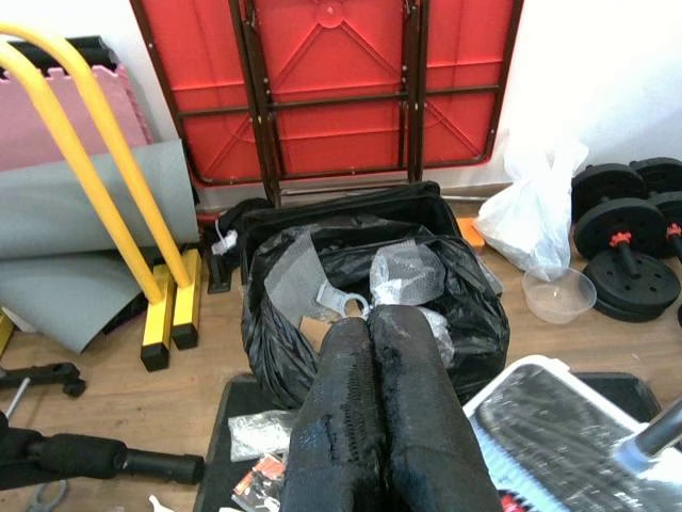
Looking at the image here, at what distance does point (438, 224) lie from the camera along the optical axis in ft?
3.237

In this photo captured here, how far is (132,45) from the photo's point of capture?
41.00 inches

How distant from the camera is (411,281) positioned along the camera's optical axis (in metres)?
0.914

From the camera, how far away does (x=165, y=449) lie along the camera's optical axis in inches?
35.93

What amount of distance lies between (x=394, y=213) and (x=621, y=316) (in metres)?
0.613

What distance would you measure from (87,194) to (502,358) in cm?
90.4

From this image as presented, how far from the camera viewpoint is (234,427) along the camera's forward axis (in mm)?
906

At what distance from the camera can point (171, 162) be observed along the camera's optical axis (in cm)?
105.1

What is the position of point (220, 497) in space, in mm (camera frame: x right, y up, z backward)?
(-237, -469, -831)

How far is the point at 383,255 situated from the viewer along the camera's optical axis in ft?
2.923

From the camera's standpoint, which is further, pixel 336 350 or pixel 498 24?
pixel 498 24

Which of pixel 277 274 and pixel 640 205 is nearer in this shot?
pixel 277 274

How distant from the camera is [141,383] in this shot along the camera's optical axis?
103.2 cm

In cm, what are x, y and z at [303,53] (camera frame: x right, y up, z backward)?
(-9.5, 47.1, -102.1)

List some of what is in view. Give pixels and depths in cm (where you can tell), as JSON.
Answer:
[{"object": "white plastic bag", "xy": [533, 213], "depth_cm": 114.6}, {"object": "clear bowl", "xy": [559, 293]}]

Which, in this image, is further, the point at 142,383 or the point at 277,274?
the point at 142,383

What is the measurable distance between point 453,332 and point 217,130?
780mm

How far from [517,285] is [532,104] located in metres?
0.509
